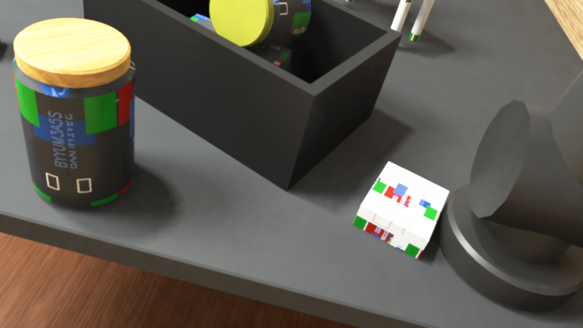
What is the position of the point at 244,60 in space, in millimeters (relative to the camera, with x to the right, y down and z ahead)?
(-44, -96, 459)

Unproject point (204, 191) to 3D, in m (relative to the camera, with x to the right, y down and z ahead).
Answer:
(-0.085, 0.027, 0.486)

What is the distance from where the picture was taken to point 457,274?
1.561ft

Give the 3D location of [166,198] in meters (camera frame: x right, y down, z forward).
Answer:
(-0.118, 0.033, 0.469)

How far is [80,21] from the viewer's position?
1.313ft

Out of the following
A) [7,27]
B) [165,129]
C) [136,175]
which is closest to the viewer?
[136,175]

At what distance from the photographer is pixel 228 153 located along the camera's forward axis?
53.3 cm

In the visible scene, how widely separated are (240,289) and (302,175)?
0.148 meters

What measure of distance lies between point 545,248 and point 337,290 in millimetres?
191

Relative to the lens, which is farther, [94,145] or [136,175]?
[136,175]

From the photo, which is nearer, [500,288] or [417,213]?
[500,288]

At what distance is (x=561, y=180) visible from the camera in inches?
15.33

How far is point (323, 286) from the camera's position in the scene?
1.418 ft

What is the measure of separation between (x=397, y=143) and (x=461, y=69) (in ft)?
0.916

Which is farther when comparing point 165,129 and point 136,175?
point 165,129

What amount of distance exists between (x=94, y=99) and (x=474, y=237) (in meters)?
0.355

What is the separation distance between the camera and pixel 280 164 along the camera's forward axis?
49.7 centimetres

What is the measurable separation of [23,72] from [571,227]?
446 mm

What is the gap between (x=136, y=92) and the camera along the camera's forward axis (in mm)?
573

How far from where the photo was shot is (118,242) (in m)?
0.421

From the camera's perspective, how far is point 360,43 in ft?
1.953

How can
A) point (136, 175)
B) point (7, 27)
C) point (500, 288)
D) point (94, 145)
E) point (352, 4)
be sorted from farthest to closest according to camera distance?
point (352, 4) > point (7, 27) > point (136, 175) > point (500, 288) > point (94, 145)

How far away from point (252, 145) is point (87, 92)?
7.24 inches
